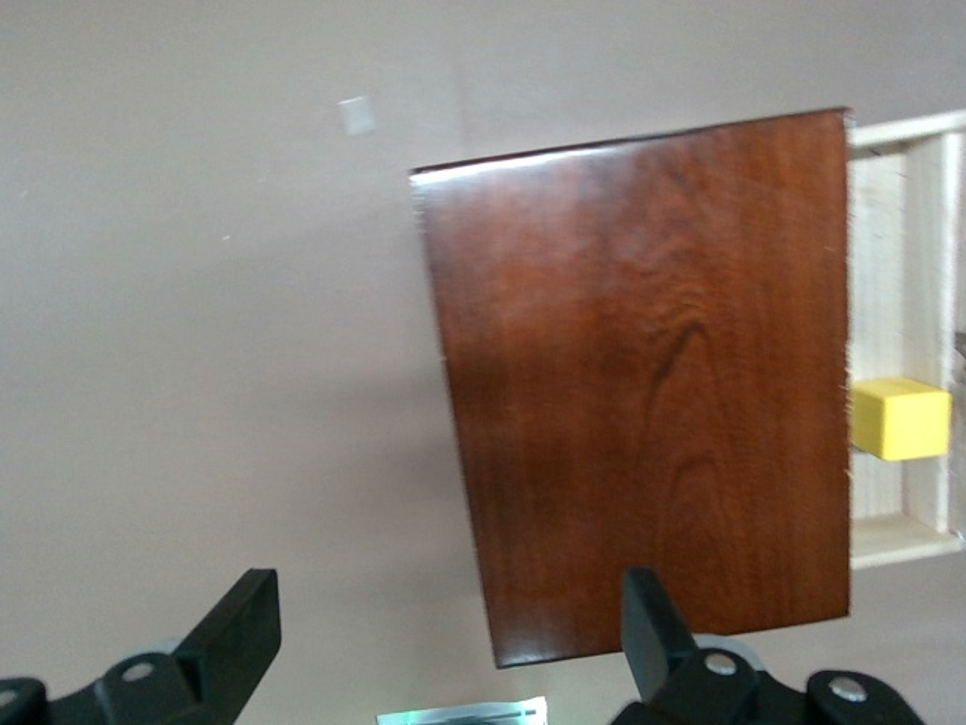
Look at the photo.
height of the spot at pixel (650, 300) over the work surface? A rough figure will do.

210 millimeters

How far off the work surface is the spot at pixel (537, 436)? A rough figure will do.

209 millimeters

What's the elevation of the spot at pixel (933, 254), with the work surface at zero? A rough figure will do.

146 millimeters

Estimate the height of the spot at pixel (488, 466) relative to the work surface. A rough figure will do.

209 millimeters

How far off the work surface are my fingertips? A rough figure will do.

417 millimeters

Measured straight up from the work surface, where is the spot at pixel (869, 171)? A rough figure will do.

121 millimeters

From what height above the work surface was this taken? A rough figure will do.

563 millimeters

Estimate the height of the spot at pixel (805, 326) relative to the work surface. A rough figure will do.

209 millimeters

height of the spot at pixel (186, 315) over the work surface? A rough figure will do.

0 millimeters

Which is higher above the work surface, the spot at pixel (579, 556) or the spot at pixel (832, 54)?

the spot at pixel (579, 556)

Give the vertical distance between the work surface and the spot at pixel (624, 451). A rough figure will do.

209 millimeters

